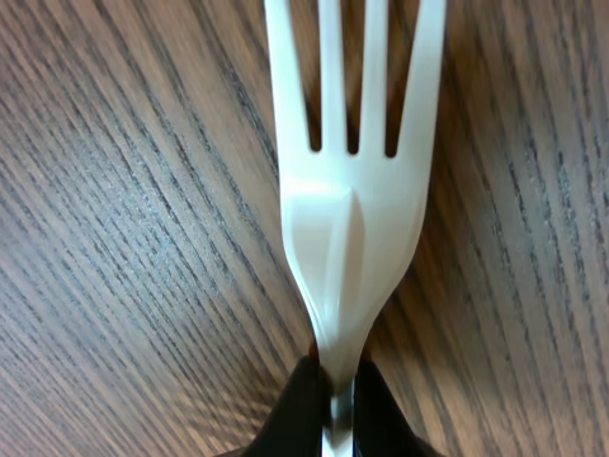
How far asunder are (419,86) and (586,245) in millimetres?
45

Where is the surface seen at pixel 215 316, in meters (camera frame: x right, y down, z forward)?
(-0.020, 0.020, 0.095)

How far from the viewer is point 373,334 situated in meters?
0.090

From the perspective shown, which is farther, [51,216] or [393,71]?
[51,216]

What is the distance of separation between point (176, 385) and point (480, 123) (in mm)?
93

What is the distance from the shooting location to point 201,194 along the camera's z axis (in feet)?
0.270

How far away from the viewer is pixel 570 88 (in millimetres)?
63

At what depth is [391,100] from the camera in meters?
0.068

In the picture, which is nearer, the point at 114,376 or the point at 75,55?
the point at 75,55

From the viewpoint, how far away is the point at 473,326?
0.279 ft

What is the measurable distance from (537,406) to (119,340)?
3.96 inches

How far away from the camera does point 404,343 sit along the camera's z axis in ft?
0.295

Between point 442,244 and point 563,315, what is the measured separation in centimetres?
3.1

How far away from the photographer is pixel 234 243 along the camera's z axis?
0.281 feet

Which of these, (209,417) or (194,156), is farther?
(209,417)

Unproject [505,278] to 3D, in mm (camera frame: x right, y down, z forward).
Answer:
(40, 10, 79)

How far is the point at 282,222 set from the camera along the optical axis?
82 mm
